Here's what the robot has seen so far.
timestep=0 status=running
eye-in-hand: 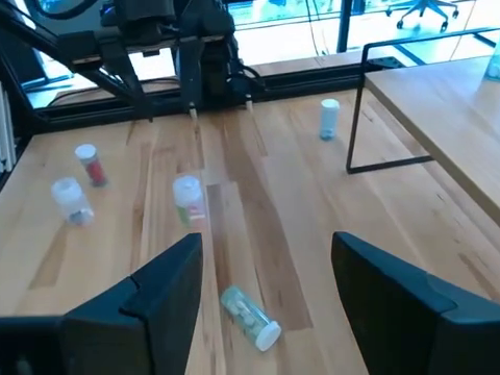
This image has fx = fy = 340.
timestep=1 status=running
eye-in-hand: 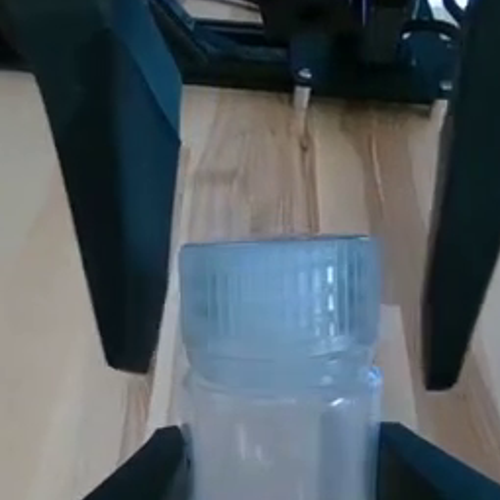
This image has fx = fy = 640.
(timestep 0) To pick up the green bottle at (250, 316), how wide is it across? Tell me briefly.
2.6 centimeters
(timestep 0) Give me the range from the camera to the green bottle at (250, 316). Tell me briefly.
31.8 centimeters.
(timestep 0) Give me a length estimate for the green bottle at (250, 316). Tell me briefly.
Probably 6.8 centimeters.
